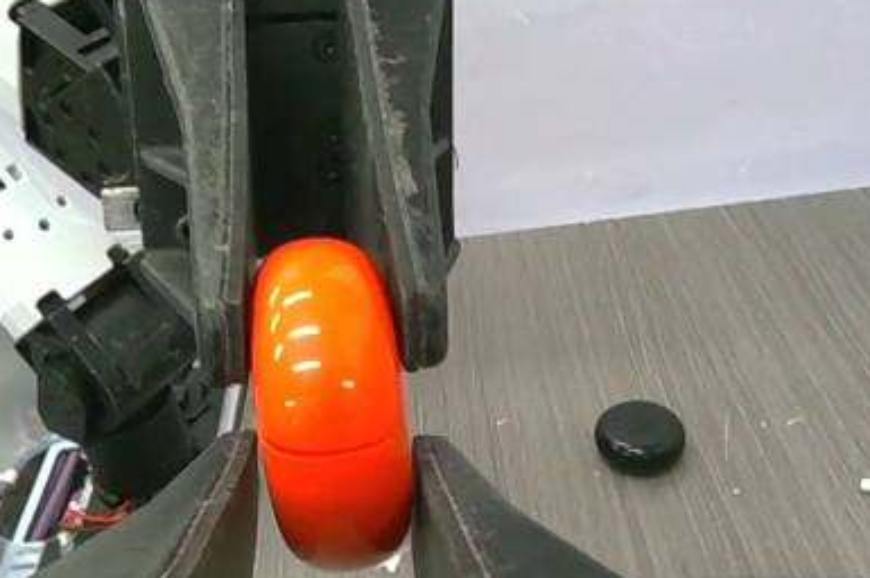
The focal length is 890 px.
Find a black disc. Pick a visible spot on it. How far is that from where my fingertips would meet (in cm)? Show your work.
Where the fingertips would meet: at (332, 450), depth ≈ 14.9 cm
Black disc: at (640, 436), depth ≈ 48.8 cm
Forward = object depth - fingertip depth = 48.8 - 14.9 = 33.9 cm
Right of the fingertips ≈ 16.5 cm
Down from the fingertips ≈ 3.3 cm
Distance = √(forward² + right² + down²) = √(33.9² + 16.5² + 3.3²) = 37.8 cm
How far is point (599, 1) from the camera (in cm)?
65.8
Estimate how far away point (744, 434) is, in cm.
50.2
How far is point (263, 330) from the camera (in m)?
0.119
